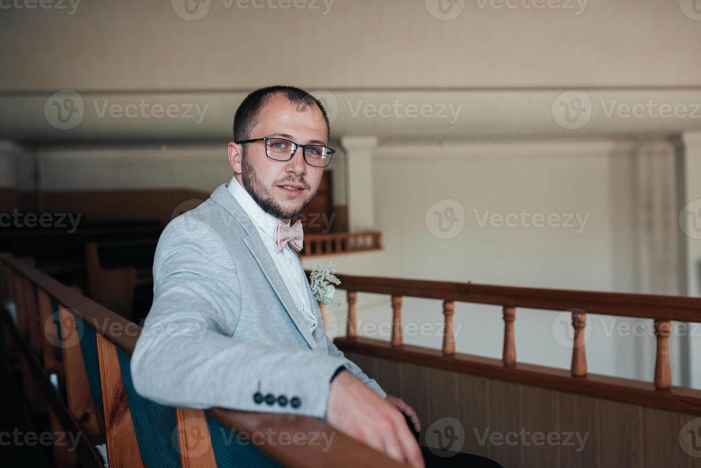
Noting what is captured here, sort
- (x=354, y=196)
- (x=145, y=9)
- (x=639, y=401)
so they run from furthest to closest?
(x=354, y=196)
(x=145, y=9)
(x=639, y=401)

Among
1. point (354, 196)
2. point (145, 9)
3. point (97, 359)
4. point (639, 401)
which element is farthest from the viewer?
point (354, 196)

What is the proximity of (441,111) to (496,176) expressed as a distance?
338 centimetres

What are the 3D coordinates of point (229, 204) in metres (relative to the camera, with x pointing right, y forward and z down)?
(-0.28, 1.18, -0.07)

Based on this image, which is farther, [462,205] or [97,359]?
[462,205]

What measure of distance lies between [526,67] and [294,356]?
7.30 metres

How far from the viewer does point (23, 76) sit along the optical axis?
670cm

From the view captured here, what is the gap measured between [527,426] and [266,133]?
192cm

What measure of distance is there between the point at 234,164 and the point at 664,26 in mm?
7367

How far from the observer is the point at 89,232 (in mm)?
7527

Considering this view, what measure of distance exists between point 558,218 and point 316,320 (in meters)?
10.3

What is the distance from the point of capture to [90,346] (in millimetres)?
1664

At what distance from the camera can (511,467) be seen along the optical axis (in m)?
2.42

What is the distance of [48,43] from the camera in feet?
21.1

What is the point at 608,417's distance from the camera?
209 centimetres

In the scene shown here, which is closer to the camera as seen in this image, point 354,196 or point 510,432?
point 510,432

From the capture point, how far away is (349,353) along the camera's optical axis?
10.5 feet

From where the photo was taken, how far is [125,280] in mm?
5109

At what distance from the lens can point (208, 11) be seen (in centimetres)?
635

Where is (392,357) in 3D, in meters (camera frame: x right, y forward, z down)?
(0.25, 2.94, 0.72)

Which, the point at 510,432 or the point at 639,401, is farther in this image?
the point at 510,432

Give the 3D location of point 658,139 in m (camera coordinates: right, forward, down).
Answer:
(5.97, 9.69, -1.83)

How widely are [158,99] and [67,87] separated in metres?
1.17
